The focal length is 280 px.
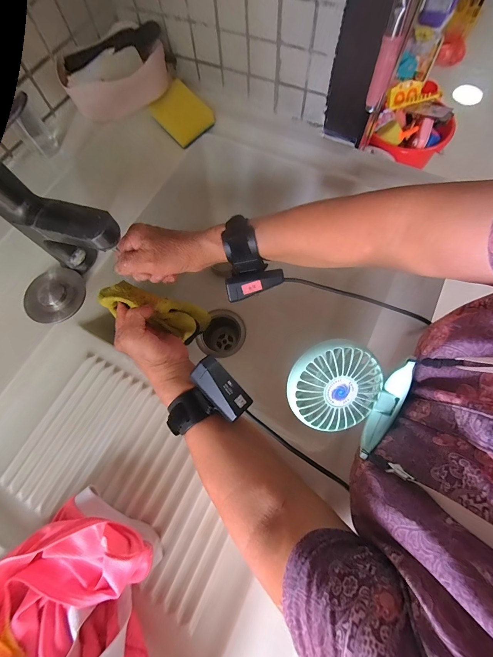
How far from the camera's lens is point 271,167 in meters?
0.493

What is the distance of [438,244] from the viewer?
0.752ft

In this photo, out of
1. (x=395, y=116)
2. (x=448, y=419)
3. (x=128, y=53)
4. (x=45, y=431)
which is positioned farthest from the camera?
(x=395, y=116)

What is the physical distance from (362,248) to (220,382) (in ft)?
0.636

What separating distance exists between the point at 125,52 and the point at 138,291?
0.373 m

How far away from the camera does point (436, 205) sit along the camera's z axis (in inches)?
9.15

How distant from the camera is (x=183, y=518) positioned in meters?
0.329

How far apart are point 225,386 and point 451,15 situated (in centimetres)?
258.1

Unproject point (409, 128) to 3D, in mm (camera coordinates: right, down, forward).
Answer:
(668, -815, 1152)

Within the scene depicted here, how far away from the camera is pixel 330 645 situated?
150 millimetres

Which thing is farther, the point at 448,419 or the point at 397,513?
the point at 448,419

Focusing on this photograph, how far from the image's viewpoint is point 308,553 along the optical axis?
0.639 feet

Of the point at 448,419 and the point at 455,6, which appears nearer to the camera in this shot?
the point at 448,419

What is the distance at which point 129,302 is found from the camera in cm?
34.2

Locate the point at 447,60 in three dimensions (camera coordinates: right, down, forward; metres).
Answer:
(1.253, -1.671, 1.761)

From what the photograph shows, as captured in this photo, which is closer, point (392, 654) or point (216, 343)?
point (392, 654)

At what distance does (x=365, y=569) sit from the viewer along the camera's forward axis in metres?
0.171

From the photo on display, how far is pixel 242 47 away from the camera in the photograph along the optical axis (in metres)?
0.429

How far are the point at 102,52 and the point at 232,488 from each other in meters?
0.615

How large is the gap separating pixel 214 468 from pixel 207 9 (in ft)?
2.016

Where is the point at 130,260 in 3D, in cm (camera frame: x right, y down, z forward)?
(-12.4, -7.3, 30.3)

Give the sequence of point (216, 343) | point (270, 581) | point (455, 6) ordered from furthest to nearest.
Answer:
point (455, 6)
point (216, 343)
point (270, 581)

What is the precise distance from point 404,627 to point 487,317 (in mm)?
188
